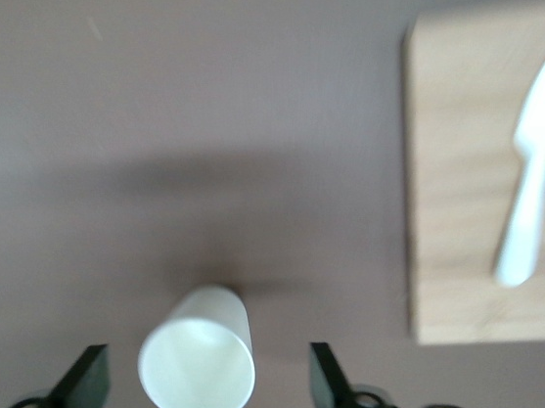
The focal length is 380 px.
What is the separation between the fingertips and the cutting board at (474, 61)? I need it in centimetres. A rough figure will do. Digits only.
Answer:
27
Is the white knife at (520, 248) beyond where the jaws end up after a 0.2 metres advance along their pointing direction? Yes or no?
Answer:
No
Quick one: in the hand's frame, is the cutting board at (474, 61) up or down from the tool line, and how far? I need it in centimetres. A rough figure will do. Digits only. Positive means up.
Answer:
16
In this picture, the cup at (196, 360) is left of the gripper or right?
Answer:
left
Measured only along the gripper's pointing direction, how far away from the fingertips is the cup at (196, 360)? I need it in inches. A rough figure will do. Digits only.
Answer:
5
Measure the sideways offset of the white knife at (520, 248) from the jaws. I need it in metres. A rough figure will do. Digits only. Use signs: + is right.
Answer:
0.23
